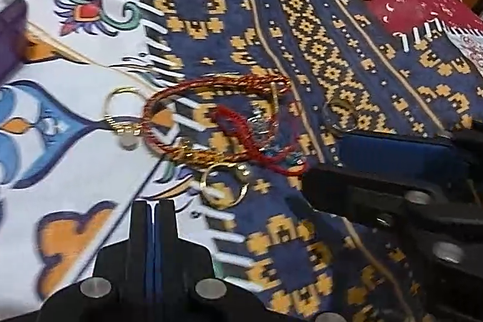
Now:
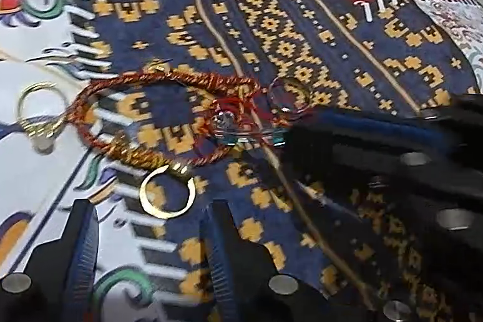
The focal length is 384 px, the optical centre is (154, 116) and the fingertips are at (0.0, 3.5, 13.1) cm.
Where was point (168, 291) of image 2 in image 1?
[237, 277]
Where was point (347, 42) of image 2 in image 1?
[386, 70]
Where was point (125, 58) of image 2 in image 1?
[195, 72]
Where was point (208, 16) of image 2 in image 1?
[265, 39]
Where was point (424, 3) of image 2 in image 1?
[455, 36]
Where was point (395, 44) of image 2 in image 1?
[428, 73]
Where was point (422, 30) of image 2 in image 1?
[452, 61]
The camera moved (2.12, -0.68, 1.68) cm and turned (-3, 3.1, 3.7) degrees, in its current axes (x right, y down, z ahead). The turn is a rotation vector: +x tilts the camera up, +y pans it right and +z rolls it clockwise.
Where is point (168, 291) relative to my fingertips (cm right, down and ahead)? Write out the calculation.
In image 1: (237, 277)
Lens distortion: too large to triangulate
Depth ≈ 11.4 cm
Right of the camera ≈ 0.5 cm
Down from the camera ≈ 5.6 cm
From the fingertips = (right, down, depth) - fingertips = (0.5, 5.6, 11.4) - (0.0, 3.5, 13.1) = (0.5, 2.1, -1.7) cm
Is that point where the fingertips would close? maybe
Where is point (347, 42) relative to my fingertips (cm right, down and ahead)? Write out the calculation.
In image 1: (386, 70)
Lens distortion: too large to triangulate
Depth ≈ 18.3 cm
Right of the camera ≈ 10.3 cm
Down from the camera ≈ -3.9 cm
From the fingertips = (right, down, depth) - fingertips = (10.3, -3.9, 18.3) - (0.0, 3.5, 13.1) = (10.3, -7.4, 5.2) cm
Is that point where the fingertips would close? no
